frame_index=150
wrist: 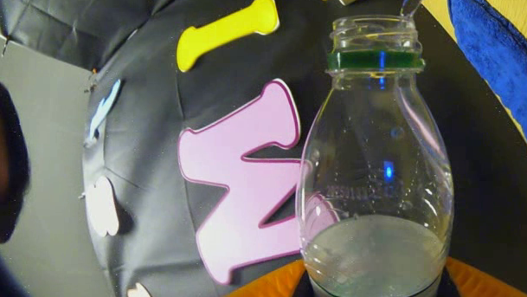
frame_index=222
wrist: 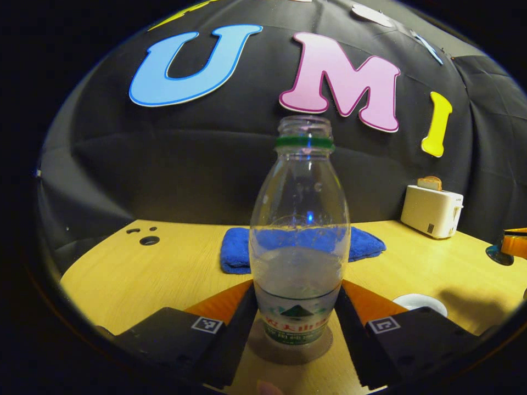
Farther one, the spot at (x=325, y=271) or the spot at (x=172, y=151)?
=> The spot at (x=172, y=151)
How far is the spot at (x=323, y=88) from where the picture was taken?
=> 32.3 centimeters
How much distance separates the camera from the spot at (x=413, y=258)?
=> 28.2 centimeters
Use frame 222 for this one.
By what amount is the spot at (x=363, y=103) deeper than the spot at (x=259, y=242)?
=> 24.7 centimeters
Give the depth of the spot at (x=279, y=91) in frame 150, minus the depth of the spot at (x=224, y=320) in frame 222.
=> 39.6 centimeters
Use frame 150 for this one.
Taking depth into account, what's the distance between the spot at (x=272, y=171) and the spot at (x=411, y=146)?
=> 36.5 centimeters
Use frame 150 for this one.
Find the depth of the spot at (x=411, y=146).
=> 7.9 centimeters
